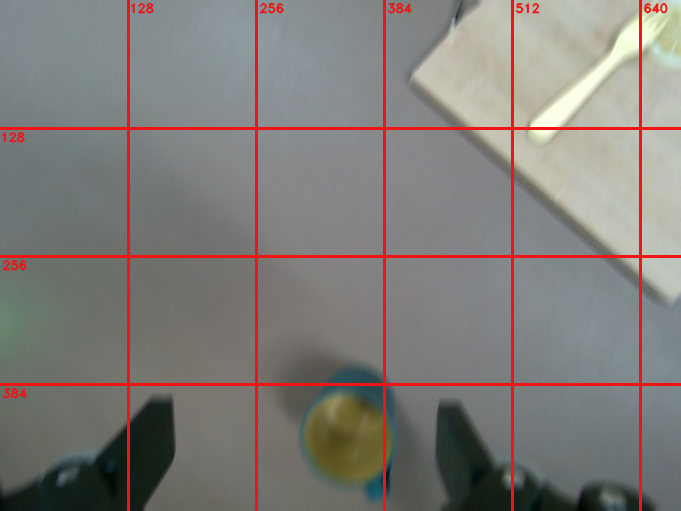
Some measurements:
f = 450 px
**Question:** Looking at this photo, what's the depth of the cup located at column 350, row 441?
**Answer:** ~45.3 cm

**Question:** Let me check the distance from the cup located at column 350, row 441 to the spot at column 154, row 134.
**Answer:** ~39.6 cm

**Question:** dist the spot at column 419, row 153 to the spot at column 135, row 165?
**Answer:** ~31.7 cm

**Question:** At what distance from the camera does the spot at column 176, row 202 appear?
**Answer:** ~49.9 cm

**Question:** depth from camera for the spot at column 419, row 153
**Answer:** ~46.3 cm

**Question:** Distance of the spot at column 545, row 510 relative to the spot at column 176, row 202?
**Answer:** ~47.5 cm

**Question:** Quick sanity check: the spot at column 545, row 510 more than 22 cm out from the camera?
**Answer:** No

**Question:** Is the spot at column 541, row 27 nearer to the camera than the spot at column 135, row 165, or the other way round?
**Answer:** The spot at column 541, row 27

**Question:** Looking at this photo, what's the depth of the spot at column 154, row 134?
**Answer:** ~50.3 cm

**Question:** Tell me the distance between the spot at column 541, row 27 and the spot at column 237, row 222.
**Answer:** ~36.1 cm

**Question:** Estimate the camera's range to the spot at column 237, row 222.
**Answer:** ~49.0 cm

